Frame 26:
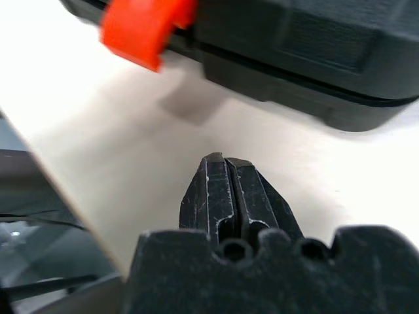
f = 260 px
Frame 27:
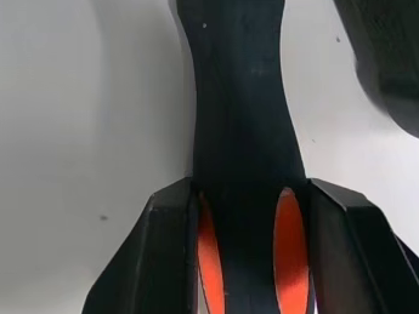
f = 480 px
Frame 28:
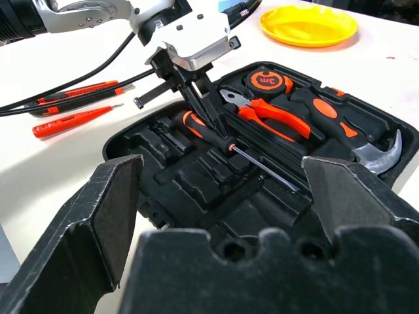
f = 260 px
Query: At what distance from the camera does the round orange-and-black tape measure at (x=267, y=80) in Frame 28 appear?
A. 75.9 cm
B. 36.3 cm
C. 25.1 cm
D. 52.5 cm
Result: B.
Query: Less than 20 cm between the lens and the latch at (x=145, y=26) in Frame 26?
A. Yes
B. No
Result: A.
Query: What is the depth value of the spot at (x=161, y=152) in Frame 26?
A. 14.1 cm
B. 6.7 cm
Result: A.
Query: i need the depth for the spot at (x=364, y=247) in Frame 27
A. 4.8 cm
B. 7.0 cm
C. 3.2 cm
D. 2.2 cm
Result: B.
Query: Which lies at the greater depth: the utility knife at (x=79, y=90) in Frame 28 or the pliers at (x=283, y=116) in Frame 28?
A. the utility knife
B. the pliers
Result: A.
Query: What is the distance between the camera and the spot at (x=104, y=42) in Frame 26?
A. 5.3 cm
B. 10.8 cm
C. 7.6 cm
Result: B.
